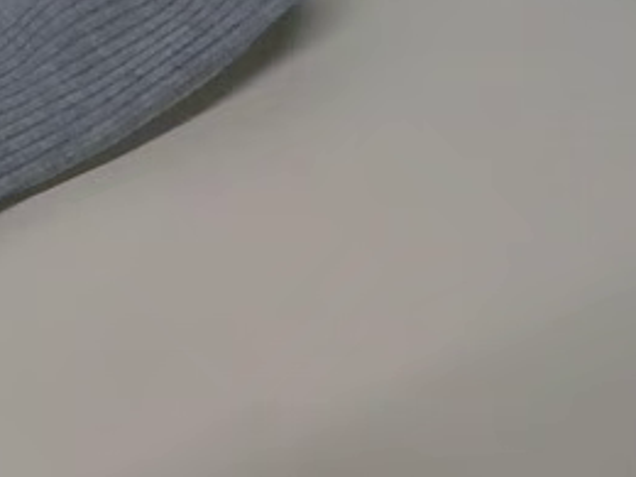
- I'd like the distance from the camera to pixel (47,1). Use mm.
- Around 197 mm
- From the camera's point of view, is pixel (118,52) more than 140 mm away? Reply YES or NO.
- YES
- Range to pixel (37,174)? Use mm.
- Around 188 mm
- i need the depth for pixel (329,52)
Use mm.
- Around 224 mm
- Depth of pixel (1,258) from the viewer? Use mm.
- Around 181 mm
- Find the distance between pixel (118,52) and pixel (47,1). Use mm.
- Around 17 mm
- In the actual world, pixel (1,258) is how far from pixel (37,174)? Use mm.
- Around 18 mm
